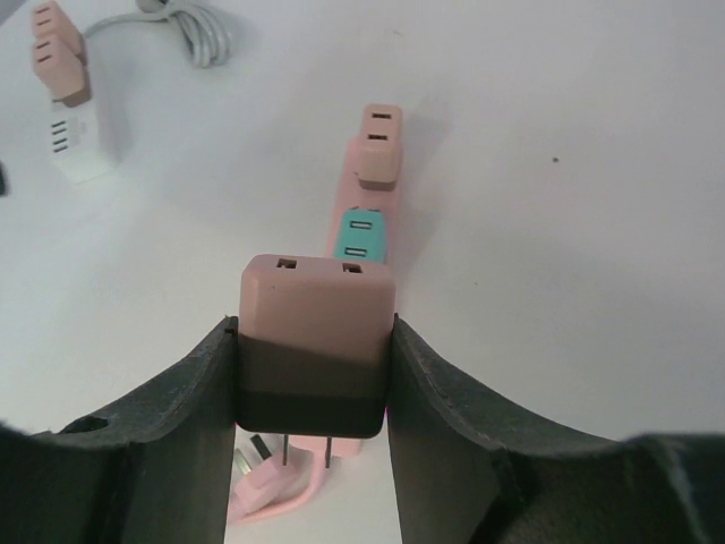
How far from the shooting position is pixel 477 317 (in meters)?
0.334

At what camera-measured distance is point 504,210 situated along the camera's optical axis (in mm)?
367

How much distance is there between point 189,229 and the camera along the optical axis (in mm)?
387

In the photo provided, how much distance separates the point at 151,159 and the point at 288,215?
148 mm

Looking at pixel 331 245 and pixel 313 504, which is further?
pixel 331 245

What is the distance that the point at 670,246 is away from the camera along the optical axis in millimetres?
343

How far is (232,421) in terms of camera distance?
0.120 metres

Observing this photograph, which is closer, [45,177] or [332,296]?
[332,296]

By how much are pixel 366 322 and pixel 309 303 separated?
0.049 ft

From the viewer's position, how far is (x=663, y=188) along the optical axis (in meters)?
0.363

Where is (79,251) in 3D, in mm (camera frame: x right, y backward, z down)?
(-237, -389, -18)

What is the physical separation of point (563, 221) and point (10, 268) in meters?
0.443

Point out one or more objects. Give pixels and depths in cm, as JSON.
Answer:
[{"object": "pink plug", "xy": [377, 142], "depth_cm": 31.5}, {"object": "teal plug", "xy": [358, 239], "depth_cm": 28.3}]

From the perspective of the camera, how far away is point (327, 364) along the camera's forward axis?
0.125 m

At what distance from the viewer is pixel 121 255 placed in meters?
0.383

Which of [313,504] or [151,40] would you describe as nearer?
[313,504]

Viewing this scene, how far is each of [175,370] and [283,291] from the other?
33mm

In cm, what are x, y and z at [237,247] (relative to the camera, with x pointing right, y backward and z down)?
(-9.9, -37.5, -1.9)
